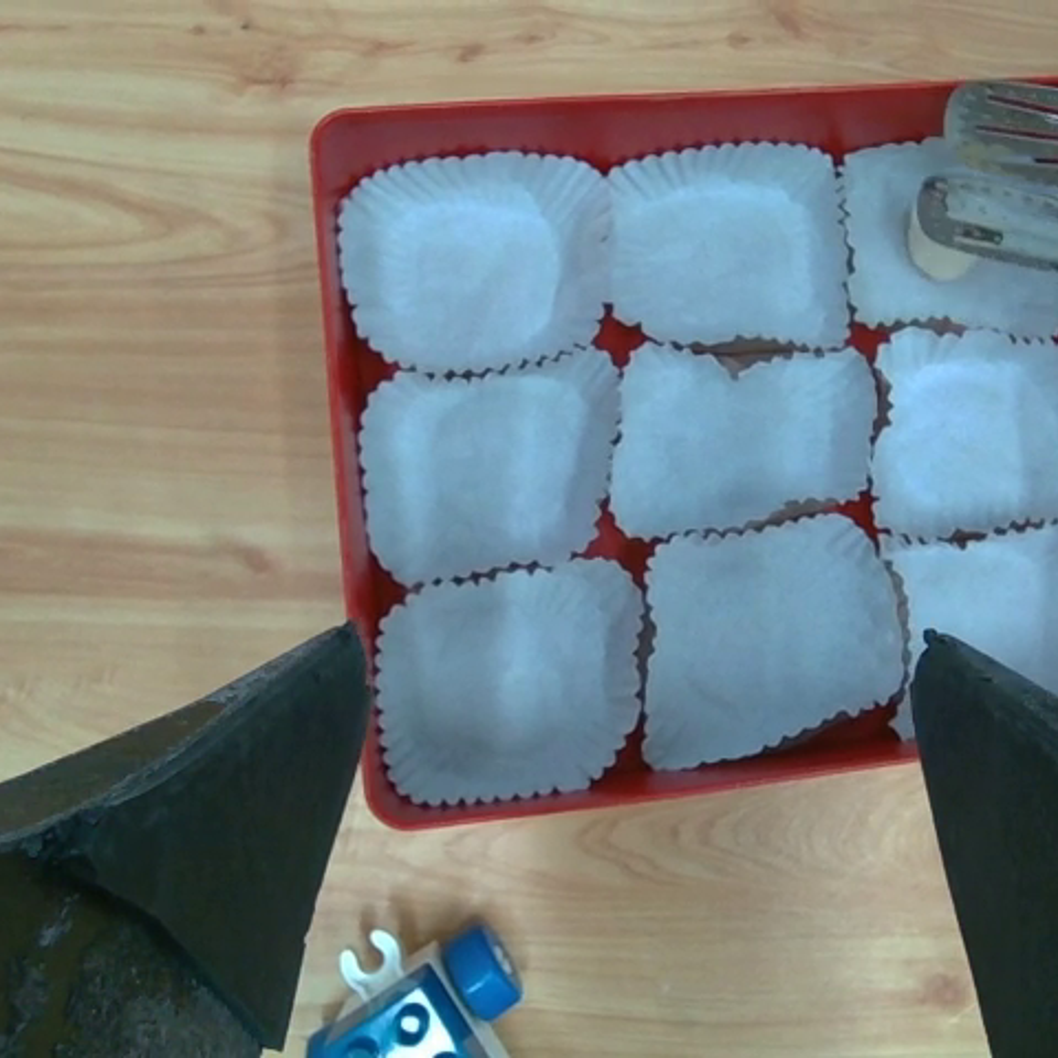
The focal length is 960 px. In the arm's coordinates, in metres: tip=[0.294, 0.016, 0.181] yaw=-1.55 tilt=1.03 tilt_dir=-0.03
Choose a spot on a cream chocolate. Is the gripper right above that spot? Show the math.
Cream chocolate: at (937, 247)
Where the gripper would land: (596, 659)
Offset right in the image ≈ 0.112 m
Offset up in the image ≈ 0.137 m
Image right, in the arm's axes = (cos(yaw), sin(yaw)) = (cos(-1.55), sin(-1.55)) = (0.021, -1.000)
Image up, in the arm's axes = (-sin(yaw), cos(yaw)) = (1.000, 0.021)
Move = offset right * image right + offset up * image up = 0.112 * (0.021, -1.000) + 0.137 * (1.000, 0.021) = (0.139, -0.109) m
Target = tip + move = (0.294, 0.016) + (0.139, -0.109) = (0.433, -0.093) m
Distance to move = sqrt(0.139^2 + (-0.109)^2) = 0.177 m
Lined up (within 0.02 m)? 0.177 >= 0.02, so no
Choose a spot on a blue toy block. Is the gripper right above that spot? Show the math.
Blue toy block: at (426, 1003)
Where the gripper would land: (596, 659)
Offset right in the image ≈ -0.047 m
Offset up in the image ≈ -0.097 m
Image right, in the arm's axes = (cos(yaw), sin(yaw)) = (cos(-1.55), sin(-1.55)) = (0.021, -1.000)
Image up, in the arm's axes = (-sin(yaw), cos(yaw)) = (1.000, 0.021)
Move = offset right * image right + offset up * image up = -0.047 * (0.021, -1.000) + (-0.097) * (1.000, 0.021) = (-0.098, 0.045) m
Target = tip + move = (0.294, 0.016) + (-0.098, 0.045) = (0.196, 0.061) m
Distance to move = sqrt((-0.098)^2 + 0.045^2) = 0.108 m
Lined up (within 0.02 m)? 0.108 >= 0.02, so no
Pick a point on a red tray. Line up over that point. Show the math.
Red tray: at (333, 331)
Where the gripper would land: (596, 659)
Offset right in the image ≈ -0.079 m
Offset up in the image ≈ 0.094 m
Image right, in the arm's axes = (cos(yaw), sin(yaw)) = (cos(-1.55), sin(-1.55)) = (0.021, -1.000)
Image up, in the arm's axes = (-sin(yaw), cos(yaw)) = (1.000, 0.021)
Move = offset right * image right + offset up * image up = -0.079 * (0.021, -1.000) + 0.094 * (1.000, 0.021) = (0.092, 0.081) m
Target = tip + move = (0.294, 0.016) + (0.092, 0.081) = (0.386, 0.097) m
Distance to move = sqrt(0.092^2 + 0.081^2) = 0.123 m
Lined up to begin with (within 0.02 m)? 0.123 >= 0.02, so no
